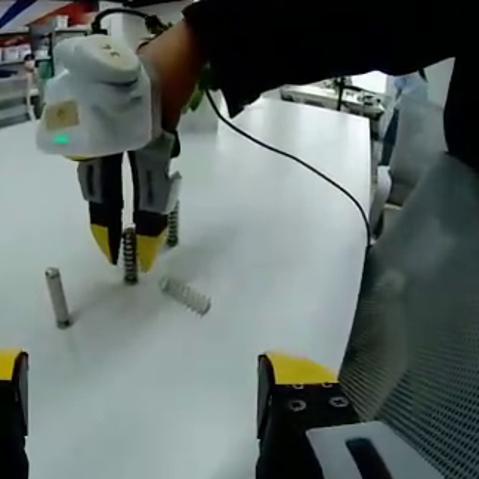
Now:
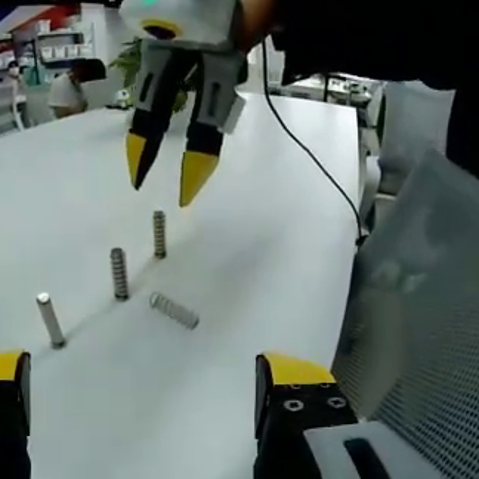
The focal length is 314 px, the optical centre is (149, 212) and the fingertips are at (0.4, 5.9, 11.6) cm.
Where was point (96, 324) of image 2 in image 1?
[104, 305]
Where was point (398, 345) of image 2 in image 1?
[407, 344]
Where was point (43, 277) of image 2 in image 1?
[50, 257]
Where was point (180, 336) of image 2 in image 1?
[191, 321]
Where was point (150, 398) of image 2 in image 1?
[156, 382]
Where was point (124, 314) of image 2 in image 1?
[133, 296]
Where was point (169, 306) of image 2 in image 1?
[179, 291]
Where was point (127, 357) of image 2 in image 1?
[135, 340]
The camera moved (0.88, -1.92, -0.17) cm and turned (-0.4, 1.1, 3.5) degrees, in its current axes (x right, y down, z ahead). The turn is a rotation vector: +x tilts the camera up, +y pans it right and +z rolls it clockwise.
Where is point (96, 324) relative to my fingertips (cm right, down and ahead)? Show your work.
Match in image 1: (104, 305)
Lens distortion: too large to triangulate
Depth ≈ 28.4 cm
Right of the camera ≈ -5.1 cm
Down from the camera ≈ 10.8 cm
Offset = (right, down, depth) - fingertips = (-5.1, 10.8, 28.4) - (0.4, 5.9, 11.6) = (-5.5, 4.9, 16.8) cm
Between the fingers? no
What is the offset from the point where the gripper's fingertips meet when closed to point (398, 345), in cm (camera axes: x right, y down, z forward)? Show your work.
Match in image 1: (407, 344)
Lens distortion: too large to triangulate
Depth ≈ 19.0 cm
Right of the camera ≈ 21.7 cm
Down from the camera ≈ 11.6 cm
Offset = (right, down, depth) - fingertips = (21.7, 11.6, 19.0) - (0.4, 5.9, 11.6) = (21.3, 5.7, 7.4) cm
Between the fingers? no
